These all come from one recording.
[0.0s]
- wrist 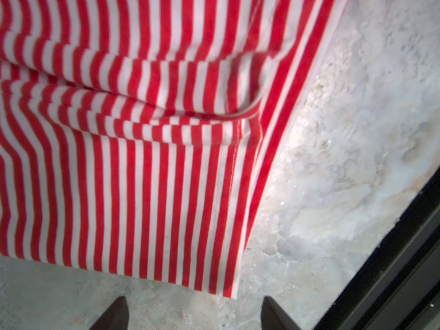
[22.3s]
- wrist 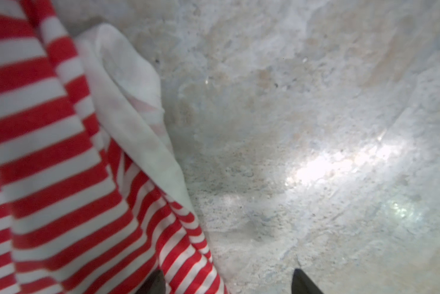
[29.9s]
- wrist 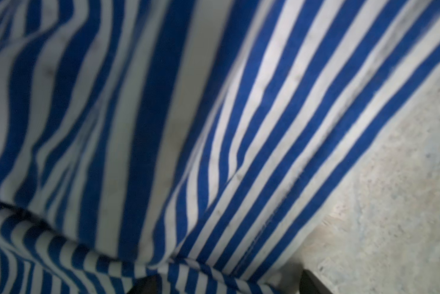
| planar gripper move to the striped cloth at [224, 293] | 0.001 m to the left and 0.003 m down |
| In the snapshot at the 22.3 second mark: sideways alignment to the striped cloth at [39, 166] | 0.058 m to the left |
